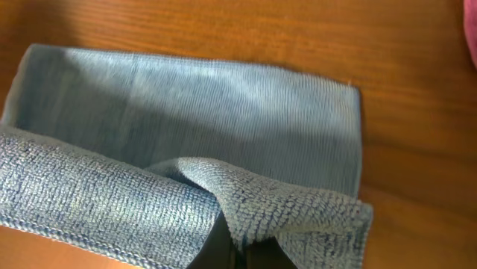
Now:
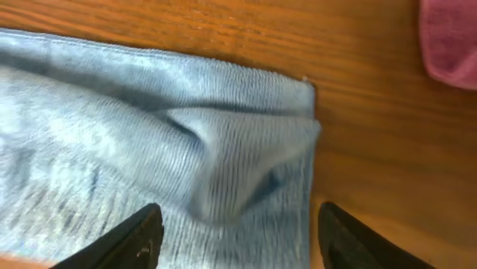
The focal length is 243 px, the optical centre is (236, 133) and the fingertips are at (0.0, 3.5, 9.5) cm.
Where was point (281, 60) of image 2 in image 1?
[328, 65]
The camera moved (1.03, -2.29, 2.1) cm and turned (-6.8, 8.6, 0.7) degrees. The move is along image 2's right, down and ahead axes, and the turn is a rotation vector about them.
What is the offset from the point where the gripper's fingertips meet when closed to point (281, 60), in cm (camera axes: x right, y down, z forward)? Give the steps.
Match in image 1: (328, 65)
Lens distortion: small
With the camera's turn undone = (328, 65) rotated by (6.8, -8.6, -0.7) degrees = (290, 36)
Parallax in y = 36 - 60 = -24 px
Pixels from centre = 36 - 133 = -97 px
Depth = (focal length · move down - pixels from centre · move ahead) / parallax = (243 · (-2.29) - (-97) · 2.1) / (-24) = (-556.47 - (-203.7)) / (-24) = -352.77 / (-24) = 14.7 cm
Right of the camera = (x - centre x) · depth / focal length = (281 - 236) · 14.7 / 243 = 2.7 cm
Down from the camera = (y - centre y) · depth / focal length = (60 - 133) · 14.7 / 243 = -4.4 cm
From the fingertips = (right, down, depth) - fingertips = (2.7, -4.4, 14.7) - (0.0, 3.5, 9.5) = (2.7, -7.9, 5.2) cm
Would the fingertips close on that exact spot? no
